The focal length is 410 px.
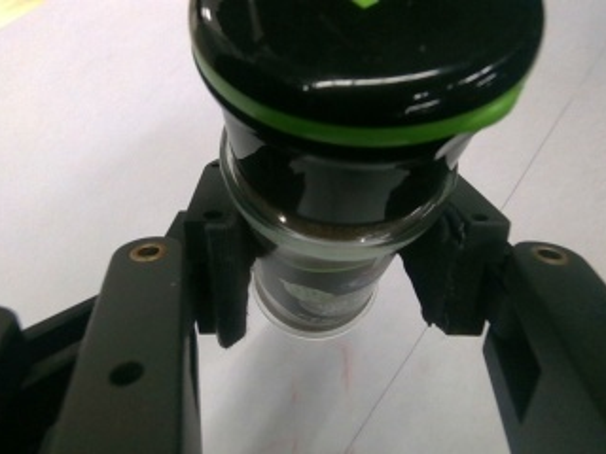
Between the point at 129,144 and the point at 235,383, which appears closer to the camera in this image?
the point at 235,383

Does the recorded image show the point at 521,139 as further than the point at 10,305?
Yes

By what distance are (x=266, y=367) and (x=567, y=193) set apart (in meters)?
0.182

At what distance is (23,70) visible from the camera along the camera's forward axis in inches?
9.12

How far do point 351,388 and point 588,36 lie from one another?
0.283 m

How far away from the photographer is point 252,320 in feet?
0.590

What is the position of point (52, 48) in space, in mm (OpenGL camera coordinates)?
(-149, 106, -241)

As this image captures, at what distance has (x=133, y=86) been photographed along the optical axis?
0.764 feet

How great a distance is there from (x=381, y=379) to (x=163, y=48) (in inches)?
8.73

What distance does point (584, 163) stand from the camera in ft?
0.756

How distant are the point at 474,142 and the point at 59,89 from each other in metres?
0.235

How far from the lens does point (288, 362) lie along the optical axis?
0.173 m

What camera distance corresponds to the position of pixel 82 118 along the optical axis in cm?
22.1

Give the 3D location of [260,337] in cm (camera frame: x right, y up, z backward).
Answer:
(-1.8, -4.8, -17.7)

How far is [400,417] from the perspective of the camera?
0.166 m

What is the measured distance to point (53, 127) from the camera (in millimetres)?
216

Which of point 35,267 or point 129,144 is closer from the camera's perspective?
point 35,267
